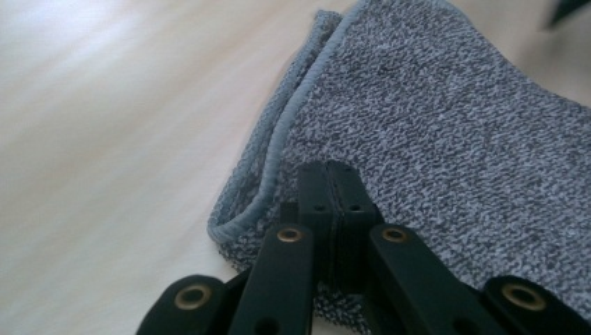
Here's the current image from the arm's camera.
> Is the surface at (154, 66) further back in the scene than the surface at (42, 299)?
yes
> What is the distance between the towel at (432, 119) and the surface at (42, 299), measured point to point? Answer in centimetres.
15 cm
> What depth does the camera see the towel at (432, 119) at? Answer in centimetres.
13 cm
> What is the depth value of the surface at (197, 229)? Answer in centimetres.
11 cm
